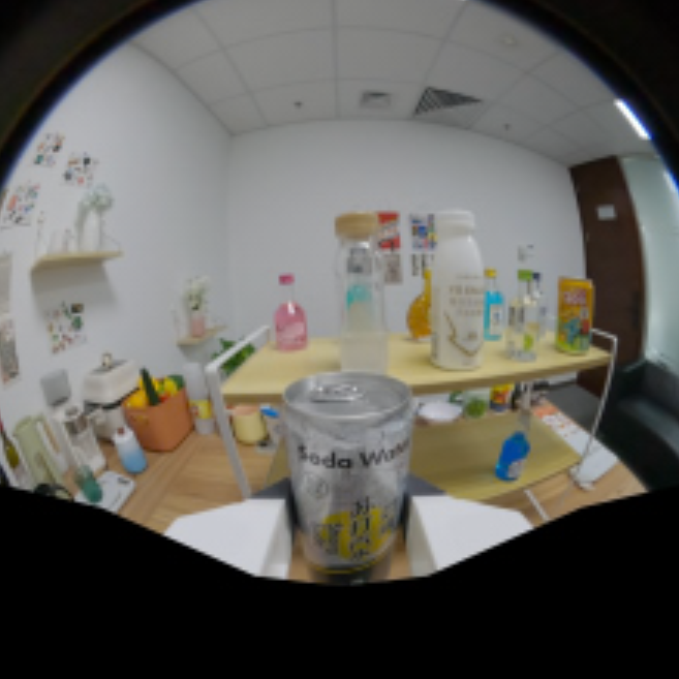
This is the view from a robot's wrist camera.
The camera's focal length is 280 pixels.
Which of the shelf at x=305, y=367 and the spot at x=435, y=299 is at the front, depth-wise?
Weighing the shelf at x=305, y=367 against the spot at x=435, y=299 for camera distance, the nearer is the spot at x=435, y=299.

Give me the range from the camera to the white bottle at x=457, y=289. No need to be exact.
From the viewpoint of this photo, the white bottle at x=457, y=289 is 0.2 meters away.

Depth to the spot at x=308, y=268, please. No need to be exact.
Relative to the camera, the spot at x=308, y=268 sits at a depth of 2.0 meters.

